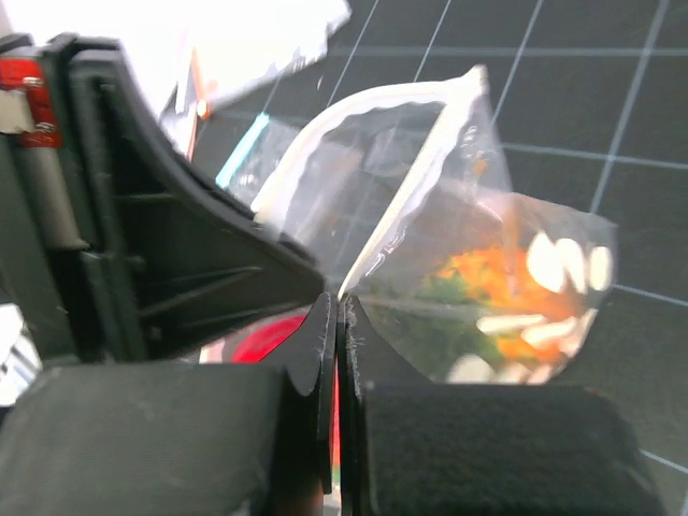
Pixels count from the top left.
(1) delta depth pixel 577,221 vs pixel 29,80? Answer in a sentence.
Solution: It's 25.3 cm farther away.
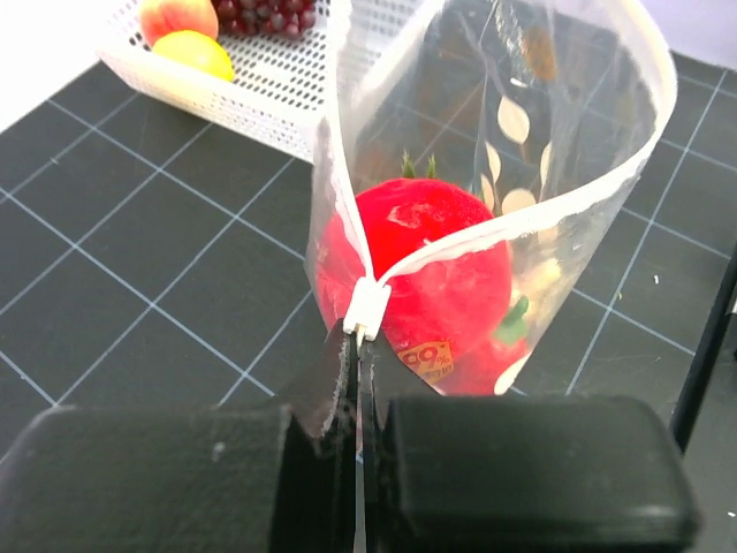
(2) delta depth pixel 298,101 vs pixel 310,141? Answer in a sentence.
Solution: It's 9.7 cm farther away.
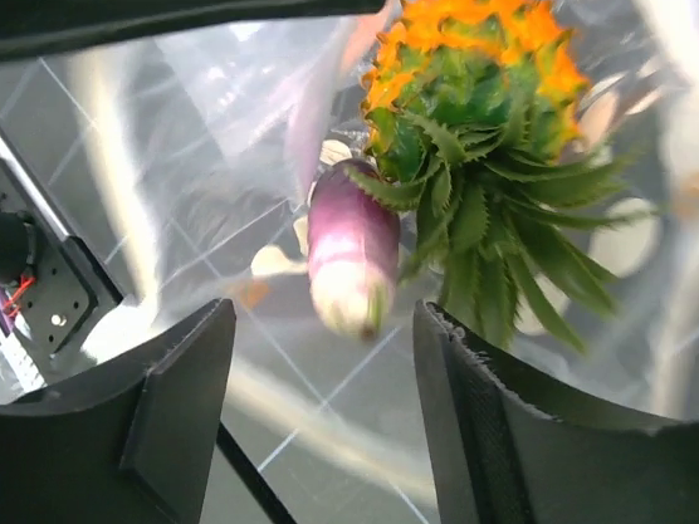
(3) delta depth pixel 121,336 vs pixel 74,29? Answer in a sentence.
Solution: It's 31.9 cm farther away.
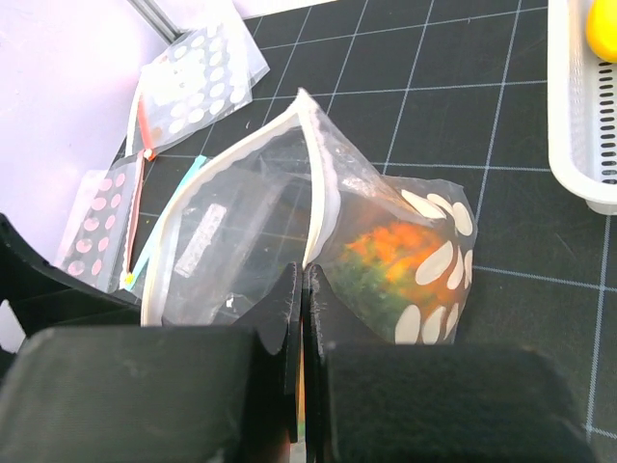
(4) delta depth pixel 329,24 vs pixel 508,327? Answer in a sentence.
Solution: It's 26.4 cm farther away.
